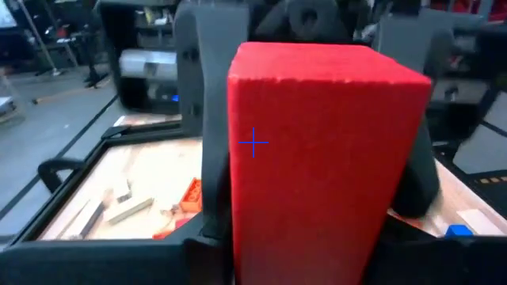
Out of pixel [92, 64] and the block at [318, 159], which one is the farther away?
Pixel [92, 64]
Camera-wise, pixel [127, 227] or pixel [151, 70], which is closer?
Pixel [151, 70]
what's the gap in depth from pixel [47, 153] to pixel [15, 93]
About 108.6 centimetres
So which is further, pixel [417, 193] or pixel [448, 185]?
Pixel [448, 185]
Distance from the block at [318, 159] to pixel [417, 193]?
About 3.0 centimetres
